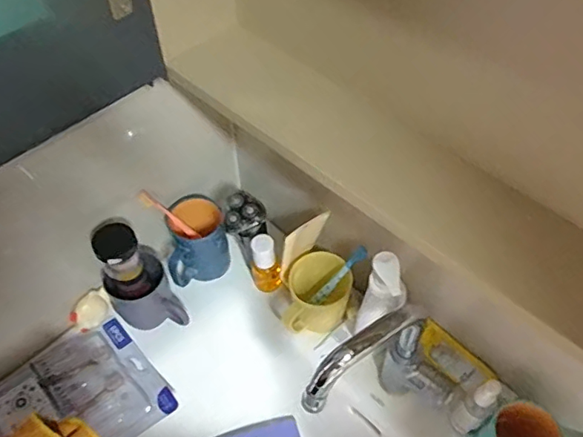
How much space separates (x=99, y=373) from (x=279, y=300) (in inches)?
10.81

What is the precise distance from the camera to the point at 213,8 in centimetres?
59.4

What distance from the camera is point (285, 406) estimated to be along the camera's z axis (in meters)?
0.834

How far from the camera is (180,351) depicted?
0.799m

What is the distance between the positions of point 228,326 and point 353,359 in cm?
33.7

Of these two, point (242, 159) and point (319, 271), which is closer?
point (319, 271)

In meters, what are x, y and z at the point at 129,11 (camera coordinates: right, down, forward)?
(-0.147, -0.187, 0.502)

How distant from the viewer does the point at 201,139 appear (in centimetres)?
74.6

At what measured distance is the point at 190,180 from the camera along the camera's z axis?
796mm

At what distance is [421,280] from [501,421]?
0.195 metres

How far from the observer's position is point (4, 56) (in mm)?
420

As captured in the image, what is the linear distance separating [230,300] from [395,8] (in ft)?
1.600

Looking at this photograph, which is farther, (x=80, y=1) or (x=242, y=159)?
(x=242, y=159)

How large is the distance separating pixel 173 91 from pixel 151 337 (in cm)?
35.9

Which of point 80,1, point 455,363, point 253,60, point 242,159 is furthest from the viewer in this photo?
point 242,159

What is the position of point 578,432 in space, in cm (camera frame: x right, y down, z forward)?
(35.4, 26.5, 62.8)

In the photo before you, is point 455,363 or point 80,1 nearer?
point 80,1

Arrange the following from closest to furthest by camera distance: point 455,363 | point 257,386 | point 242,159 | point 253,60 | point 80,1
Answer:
point 80,1 → point 253,60 → point 455,363 → point 257,386 → point 242,159

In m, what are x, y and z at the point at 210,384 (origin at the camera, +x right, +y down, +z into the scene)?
(-0.122, 0.250, 0.799)

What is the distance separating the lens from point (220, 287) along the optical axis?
2.702 feet

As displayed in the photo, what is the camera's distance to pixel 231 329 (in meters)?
0.814

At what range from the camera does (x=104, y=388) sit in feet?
2.397

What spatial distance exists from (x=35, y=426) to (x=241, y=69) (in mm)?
426
